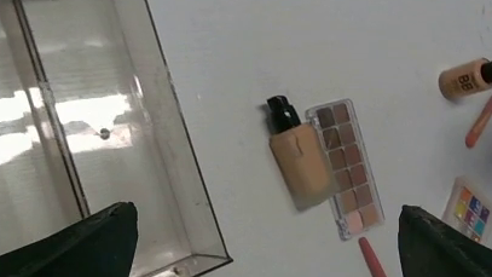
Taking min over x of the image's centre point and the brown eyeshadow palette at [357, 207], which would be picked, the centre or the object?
the centre
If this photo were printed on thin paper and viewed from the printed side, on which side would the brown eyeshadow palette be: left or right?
right
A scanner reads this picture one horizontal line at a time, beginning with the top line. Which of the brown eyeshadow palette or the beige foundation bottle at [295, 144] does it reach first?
the beige foundation bottle
